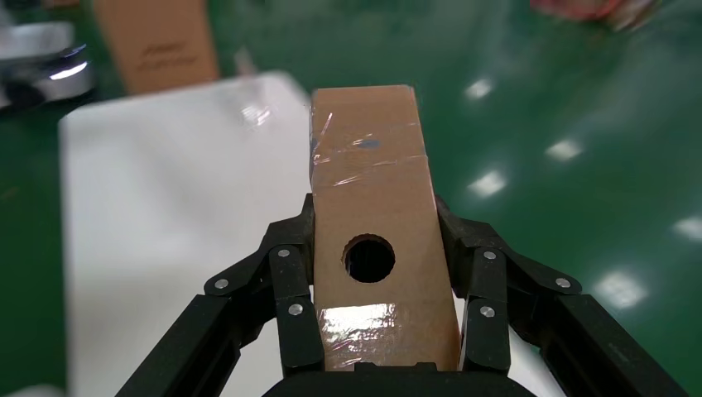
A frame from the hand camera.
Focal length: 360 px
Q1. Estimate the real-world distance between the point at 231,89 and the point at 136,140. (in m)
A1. 0.267 meters

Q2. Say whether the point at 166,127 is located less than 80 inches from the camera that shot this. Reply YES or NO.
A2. YES

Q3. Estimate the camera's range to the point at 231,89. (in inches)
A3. 37.2 inches

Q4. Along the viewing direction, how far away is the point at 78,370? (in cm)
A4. 49.0 centimeters

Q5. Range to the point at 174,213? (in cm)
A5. 67.1 centimeters

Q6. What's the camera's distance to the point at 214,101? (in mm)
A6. 912 millimeters

